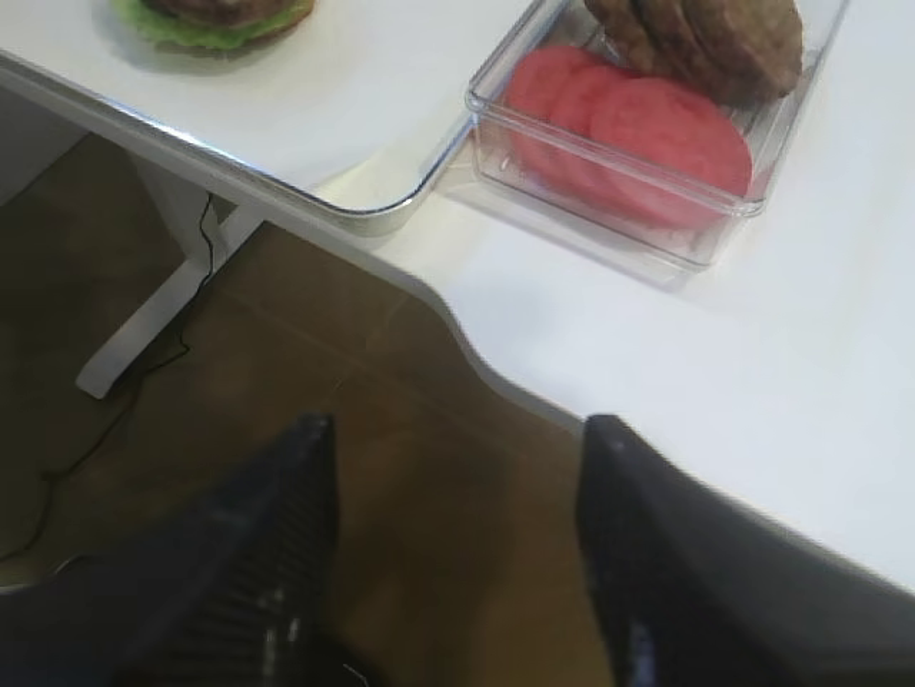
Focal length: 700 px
what's the side-to-side gap from the fingers to the brown patty at 754,39
Tell me briefly. Measured left/right from the fingertips, the brown patty at 754,39 sits 13.5cm to the right.
What's the remaining forward stroke to the brown patty at 754,39? Tell me briefly. Looking down the gripper's axis, the fingertips are behind the brown patty at 754,39 by 24.0cm.
